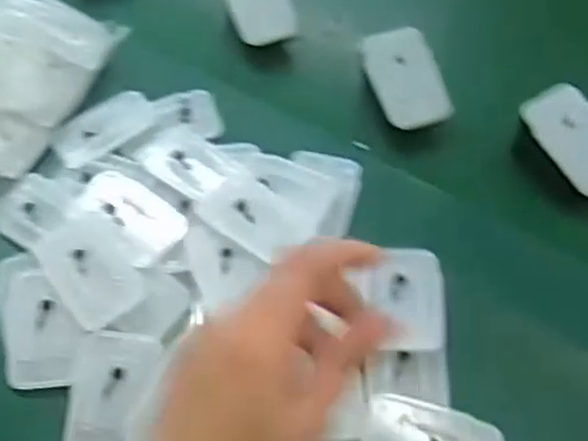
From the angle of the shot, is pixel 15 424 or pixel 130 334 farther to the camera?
pixel 15 424

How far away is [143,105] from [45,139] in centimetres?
7.0

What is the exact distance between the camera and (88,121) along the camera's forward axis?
46.1 cm

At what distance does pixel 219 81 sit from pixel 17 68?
0.473ft

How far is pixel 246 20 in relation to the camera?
0.50 metres

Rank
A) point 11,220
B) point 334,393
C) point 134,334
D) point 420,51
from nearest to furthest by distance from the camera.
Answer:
point 334,393 → point 134,334 → point 11,220 → point 420,51

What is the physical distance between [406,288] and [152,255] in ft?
0.49

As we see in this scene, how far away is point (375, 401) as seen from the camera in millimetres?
372

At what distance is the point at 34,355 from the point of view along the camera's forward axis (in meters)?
0.38

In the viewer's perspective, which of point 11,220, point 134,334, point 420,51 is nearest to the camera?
point 134,334

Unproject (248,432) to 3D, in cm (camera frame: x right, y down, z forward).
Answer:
(-1.7, 7.8, 25.1)

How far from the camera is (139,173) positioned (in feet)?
1.44

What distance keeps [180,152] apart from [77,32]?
4.45 inches

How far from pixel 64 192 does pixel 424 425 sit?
0.26m

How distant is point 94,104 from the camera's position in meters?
0.48

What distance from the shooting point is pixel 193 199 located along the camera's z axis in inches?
16.51

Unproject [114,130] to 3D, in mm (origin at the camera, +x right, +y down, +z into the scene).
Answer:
(-120, -60, 460)

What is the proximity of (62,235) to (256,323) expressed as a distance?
0.20 m

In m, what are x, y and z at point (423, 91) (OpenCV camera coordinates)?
(0.084, -0.084, 0.468)

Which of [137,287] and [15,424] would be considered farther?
[15,424]

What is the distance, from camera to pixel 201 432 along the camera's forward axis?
0.833 ft

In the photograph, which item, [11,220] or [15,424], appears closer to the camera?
[11,220]

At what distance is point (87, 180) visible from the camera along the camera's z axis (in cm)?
43.9
